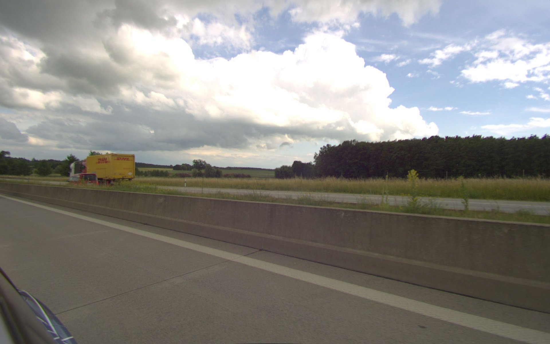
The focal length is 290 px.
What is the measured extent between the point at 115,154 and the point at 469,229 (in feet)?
107

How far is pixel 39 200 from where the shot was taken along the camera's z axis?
17.1 meters

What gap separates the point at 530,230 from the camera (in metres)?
3.24

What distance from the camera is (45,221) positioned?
9.46 metres

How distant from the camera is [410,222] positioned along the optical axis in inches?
157

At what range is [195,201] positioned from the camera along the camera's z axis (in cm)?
723

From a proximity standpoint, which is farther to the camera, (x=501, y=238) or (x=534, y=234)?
(x=501, y=238)

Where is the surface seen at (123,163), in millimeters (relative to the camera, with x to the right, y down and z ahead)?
(-15319, -730, 29647)

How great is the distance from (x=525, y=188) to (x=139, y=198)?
2447 centimetres

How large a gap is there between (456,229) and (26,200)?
23.1 m

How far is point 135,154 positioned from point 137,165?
1145mm

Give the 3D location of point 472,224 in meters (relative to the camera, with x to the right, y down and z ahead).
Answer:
(2.51, 0.65, 3.56)

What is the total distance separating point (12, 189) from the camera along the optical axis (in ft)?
76.0

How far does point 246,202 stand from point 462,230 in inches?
153

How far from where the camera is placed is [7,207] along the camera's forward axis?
13.8 metres

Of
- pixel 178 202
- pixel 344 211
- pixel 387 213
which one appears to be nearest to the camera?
pixel 387 213

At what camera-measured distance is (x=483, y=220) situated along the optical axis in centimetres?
346

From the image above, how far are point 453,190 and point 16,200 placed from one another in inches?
1230

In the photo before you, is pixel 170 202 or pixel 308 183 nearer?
pixel 170 202

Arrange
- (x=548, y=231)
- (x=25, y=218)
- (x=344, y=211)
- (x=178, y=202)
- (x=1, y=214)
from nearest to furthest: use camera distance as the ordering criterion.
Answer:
(x=548, y=231), (x=344, y=211), (x=178, y=202), (x=25, y=218), (x=1, y=214)

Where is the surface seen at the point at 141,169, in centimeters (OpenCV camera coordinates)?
(-1409, -12, 3118)

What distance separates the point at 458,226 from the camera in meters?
3.62
